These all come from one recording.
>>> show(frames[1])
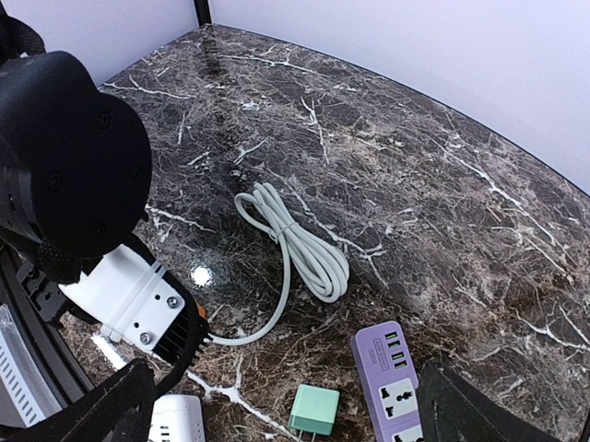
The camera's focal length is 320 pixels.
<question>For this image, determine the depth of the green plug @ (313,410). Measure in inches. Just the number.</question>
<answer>10.0</answer>
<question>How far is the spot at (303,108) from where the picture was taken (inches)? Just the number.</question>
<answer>20.4</answer>
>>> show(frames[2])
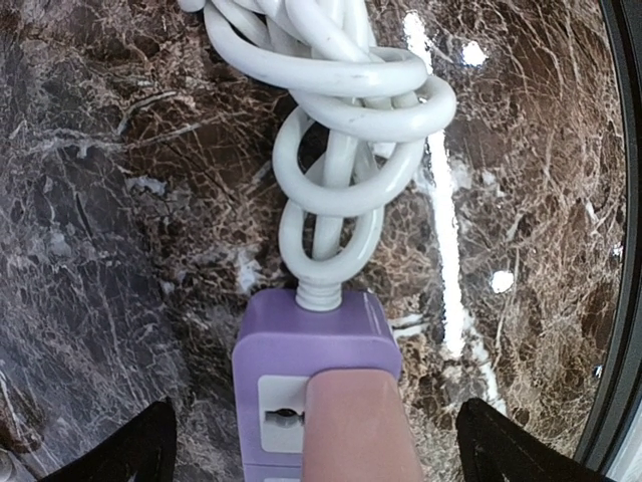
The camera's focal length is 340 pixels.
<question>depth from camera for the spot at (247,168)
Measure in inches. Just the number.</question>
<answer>4.2</answer>
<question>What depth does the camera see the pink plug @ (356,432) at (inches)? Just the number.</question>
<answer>2.6</answer>
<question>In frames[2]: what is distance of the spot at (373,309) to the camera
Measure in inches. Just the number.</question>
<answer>4.2</answer>
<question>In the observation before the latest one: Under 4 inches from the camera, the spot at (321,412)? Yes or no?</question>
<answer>No.</answer>
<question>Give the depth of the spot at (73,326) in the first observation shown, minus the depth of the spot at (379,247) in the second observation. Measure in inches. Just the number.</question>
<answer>8.2</answer>
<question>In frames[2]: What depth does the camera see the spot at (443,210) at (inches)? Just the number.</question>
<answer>4.4</answer>
